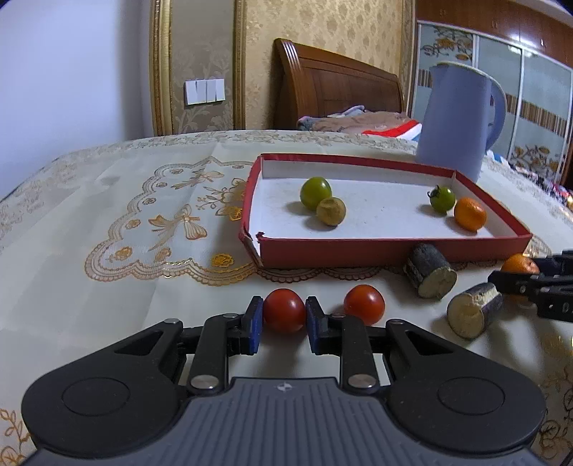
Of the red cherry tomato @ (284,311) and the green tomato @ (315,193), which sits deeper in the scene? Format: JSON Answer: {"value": "green tomato"}
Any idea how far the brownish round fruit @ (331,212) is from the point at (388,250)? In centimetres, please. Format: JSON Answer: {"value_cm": 7.3}
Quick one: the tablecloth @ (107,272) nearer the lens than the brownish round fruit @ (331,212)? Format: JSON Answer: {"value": true}
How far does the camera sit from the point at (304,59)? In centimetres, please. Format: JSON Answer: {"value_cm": 112.1}
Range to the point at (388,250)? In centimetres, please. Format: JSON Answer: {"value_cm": 19.5}
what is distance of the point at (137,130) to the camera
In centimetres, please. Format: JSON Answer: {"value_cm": 79.6}
